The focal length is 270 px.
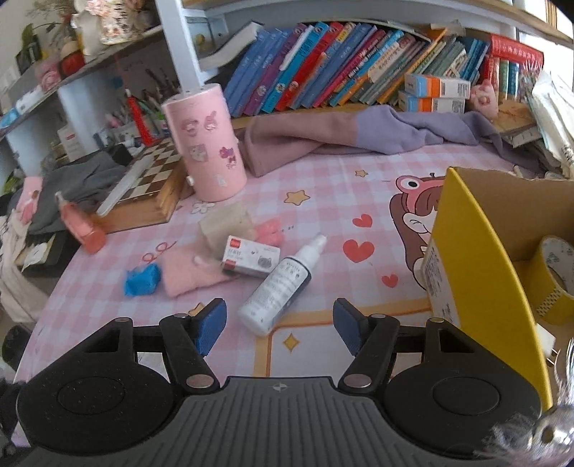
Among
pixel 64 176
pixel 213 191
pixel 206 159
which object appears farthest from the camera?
pixel 64 176

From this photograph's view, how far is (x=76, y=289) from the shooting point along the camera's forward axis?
0.305 meters

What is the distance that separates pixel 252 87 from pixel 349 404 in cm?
57.1

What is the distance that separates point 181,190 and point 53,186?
386mm

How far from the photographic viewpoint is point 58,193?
364 millimetres

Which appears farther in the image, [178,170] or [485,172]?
[178,170]

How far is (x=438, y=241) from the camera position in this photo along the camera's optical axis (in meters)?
0.190

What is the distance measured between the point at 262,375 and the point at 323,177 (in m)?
0.286

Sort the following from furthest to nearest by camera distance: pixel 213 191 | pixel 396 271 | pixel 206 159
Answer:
pixel 213 191 > pixel 206 159 > pixel 396 271

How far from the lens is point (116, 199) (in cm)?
35.7

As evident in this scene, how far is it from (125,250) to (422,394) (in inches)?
15.48

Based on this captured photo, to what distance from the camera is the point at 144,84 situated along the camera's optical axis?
0.653 m

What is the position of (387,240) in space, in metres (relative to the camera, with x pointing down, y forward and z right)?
(0.001, 0.275, 0.119)

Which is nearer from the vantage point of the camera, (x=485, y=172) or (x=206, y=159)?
(x=485, y=172)

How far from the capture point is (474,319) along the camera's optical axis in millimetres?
125

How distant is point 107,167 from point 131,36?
0.284m

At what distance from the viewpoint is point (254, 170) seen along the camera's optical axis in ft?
1.338

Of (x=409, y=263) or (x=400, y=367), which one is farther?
(x=409, y=263)

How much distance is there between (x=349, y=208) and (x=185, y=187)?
264 millimetres

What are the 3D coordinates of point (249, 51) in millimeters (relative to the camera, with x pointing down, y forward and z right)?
(-377, 444, -59)

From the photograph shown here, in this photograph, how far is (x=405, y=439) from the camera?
38mm

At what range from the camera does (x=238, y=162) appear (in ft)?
1.222

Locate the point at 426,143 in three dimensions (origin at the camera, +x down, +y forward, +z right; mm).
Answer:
(-174, 415, 271)
